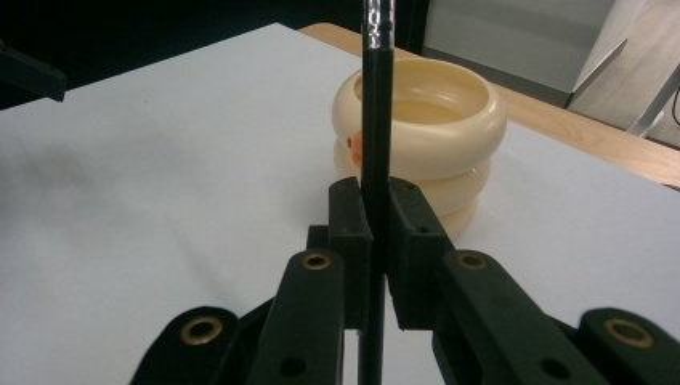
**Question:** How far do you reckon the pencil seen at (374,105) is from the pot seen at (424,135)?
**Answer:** 9.9 centimetres

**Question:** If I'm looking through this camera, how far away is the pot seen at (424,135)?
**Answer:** 17.7 centimetres

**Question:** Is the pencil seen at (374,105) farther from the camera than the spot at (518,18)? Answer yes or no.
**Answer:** no

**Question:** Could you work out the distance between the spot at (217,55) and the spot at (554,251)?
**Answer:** 45.4 centimetres

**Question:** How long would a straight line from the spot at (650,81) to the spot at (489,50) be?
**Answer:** 80.8 centimetres

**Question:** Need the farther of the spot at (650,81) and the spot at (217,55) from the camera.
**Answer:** the spot at (650,81)

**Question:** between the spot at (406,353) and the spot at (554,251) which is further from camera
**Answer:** the spot at (554,251)

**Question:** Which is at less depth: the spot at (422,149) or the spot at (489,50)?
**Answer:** the spot at (422,149)

